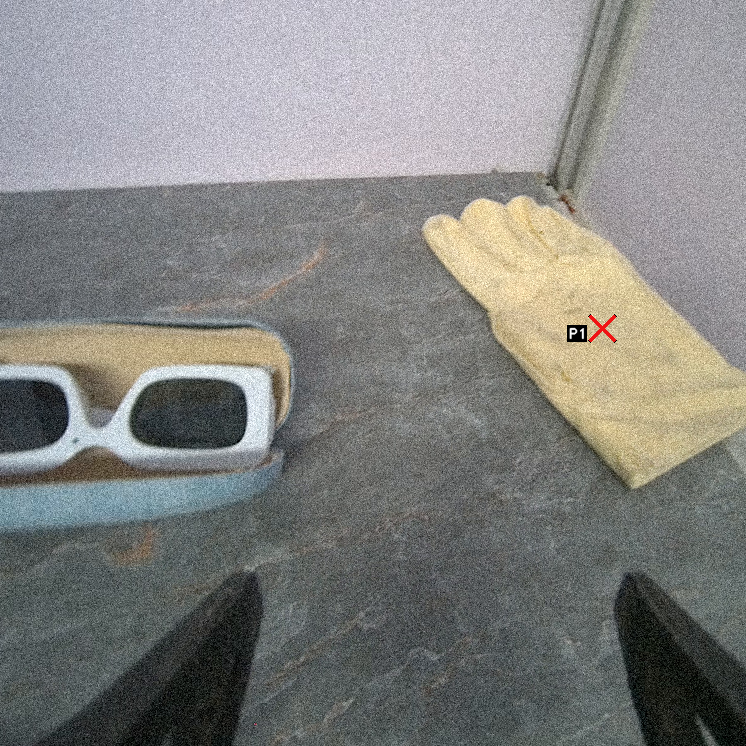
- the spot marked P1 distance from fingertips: 23 cm
